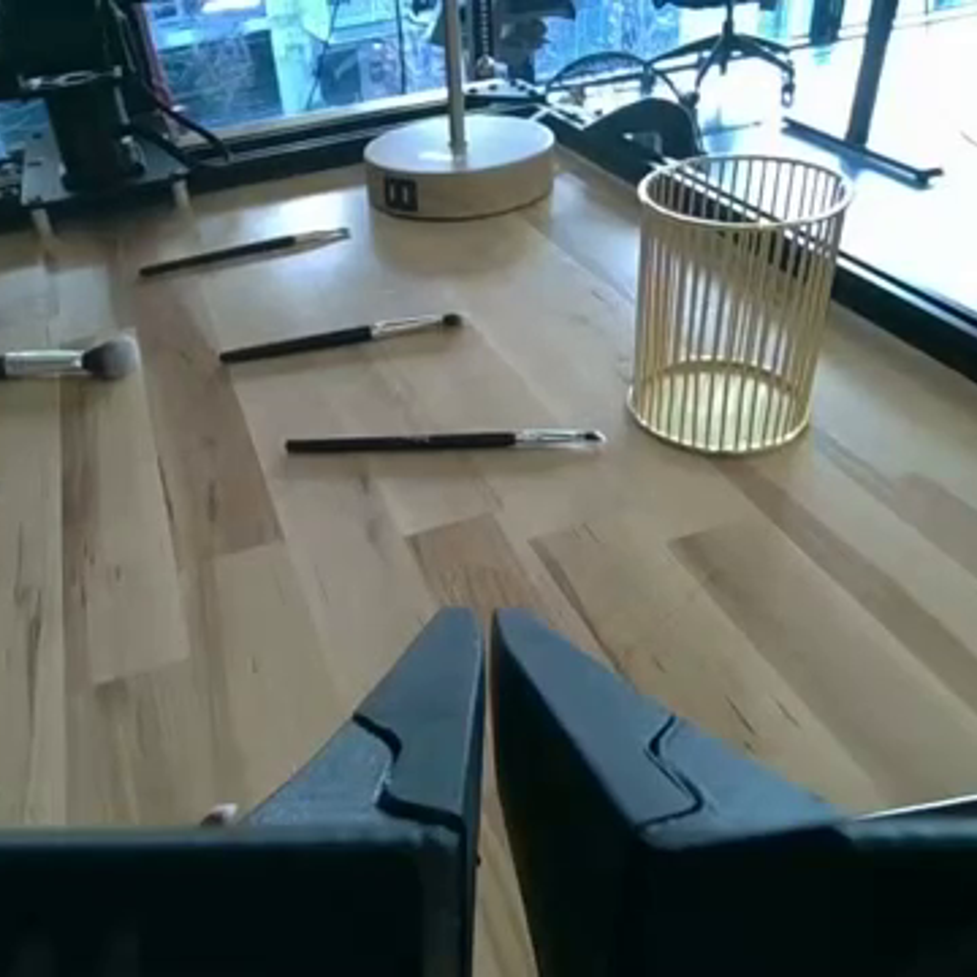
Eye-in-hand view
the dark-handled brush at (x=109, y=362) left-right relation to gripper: left
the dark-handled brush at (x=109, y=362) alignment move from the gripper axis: 17.0 cm left, 4.3 cm down
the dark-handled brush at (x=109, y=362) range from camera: 46.7 cm
